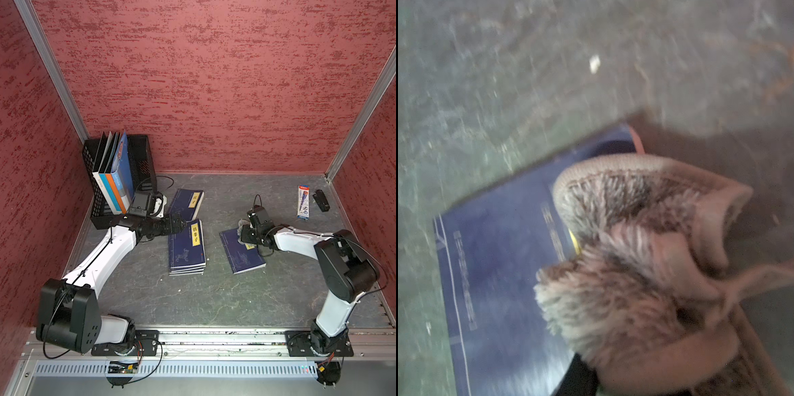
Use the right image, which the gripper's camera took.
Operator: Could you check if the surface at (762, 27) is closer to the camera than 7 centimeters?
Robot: no
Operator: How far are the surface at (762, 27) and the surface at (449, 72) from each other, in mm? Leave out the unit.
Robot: 191
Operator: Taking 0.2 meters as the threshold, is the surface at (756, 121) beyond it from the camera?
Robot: no
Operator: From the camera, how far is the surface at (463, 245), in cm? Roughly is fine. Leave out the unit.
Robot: 15
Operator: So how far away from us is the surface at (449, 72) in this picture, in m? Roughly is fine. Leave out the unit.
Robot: 0.17
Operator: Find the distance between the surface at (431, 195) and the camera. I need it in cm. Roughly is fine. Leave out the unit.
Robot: 17
